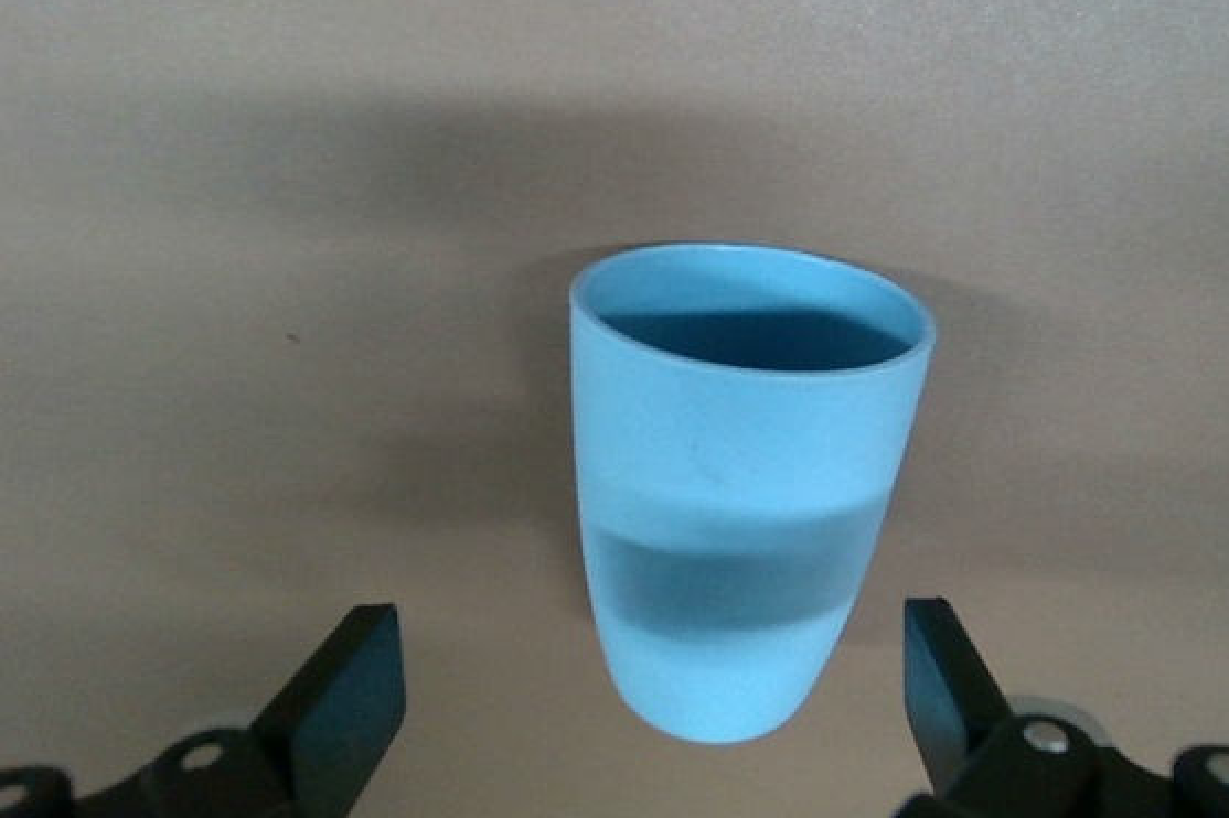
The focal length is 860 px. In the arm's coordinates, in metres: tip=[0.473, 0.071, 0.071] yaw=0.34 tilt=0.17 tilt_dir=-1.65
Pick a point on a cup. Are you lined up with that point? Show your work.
Cup: pixel (746, 373)
Going straight down, the gripper lands at: (668, 555)
Offset right in the picture ≈ 0.017 m
Offset up in the picture ≈ 0.045 m
Picture right, in the arm's axes = (cos(yaw), sin(yaw)) = (cos(0.34), sin(0.34)) = (0.943, 0.333)
Picture up, in the arm's axes = (-sin(yaw), cos(yaw)) = (-0.333, 0.943)
Move = offset right × picture right + offset up × picture up = 0.017 × (0.943, 0.333) + 0.045 × (-0.333, 0.943) = (0.001, 0.048) m
New position = tip + move = (0.473, 0.071) + (0.001, 0.048) = (0.474, 0.119) m
Length of the move = √(0.001² + 0.048²) = 0.048 m
Lined up (within 0.02 m)? 0.048 ≥ 0.02, so no
